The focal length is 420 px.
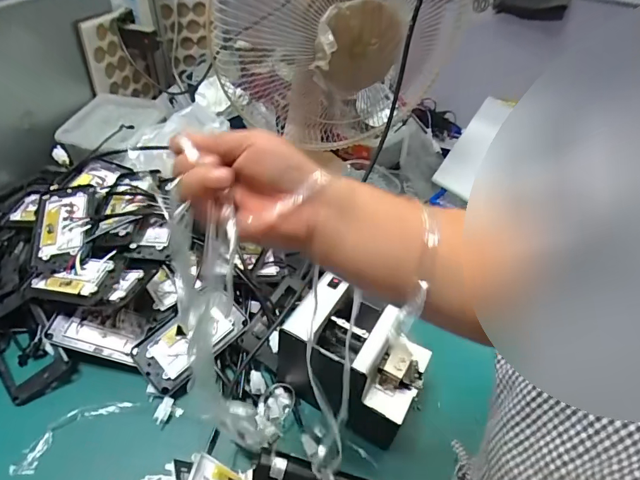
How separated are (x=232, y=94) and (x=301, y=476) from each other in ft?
2.60

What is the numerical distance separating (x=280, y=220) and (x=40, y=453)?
499 millimetres

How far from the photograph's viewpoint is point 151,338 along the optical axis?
0.61 meters

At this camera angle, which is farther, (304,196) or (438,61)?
(438,61)

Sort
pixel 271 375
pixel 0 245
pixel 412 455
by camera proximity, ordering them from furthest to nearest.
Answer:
pixel 0 245 > pixel 271 375 > pixel 412 455

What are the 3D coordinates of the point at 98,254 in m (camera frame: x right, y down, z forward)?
(-0.338, 0.022, 0.636)

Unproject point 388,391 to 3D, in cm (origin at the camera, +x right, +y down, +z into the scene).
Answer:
(9.0, 19.7, 54.2)

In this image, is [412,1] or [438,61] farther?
[438,61]

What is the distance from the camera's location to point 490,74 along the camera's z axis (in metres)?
1.17

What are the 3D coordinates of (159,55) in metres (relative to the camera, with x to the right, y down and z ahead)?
(-0.425, -0.490, 1.100)

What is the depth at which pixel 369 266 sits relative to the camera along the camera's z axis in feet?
1.03

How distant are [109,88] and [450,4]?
81.9cm

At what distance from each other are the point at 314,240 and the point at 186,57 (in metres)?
1.20

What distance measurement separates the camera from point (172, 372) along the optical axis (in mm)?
589

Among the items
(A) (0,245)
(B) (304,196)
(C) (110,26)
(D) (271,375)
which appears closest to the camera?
(B) (304,196)

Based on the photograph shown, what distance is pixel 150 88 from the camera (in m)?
1.12

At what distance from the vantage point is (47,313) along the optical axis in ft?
2.02

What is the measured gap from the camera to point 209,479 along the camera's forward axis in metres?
0.43

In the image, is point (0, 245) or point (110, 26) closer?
point (0, 245)

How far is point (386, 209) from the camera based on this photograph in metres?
0.31

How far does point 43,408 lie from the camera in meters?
0.56

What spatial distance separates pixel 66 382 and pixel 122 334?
0.10 meters

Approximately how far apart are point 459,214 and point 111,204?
0.58m
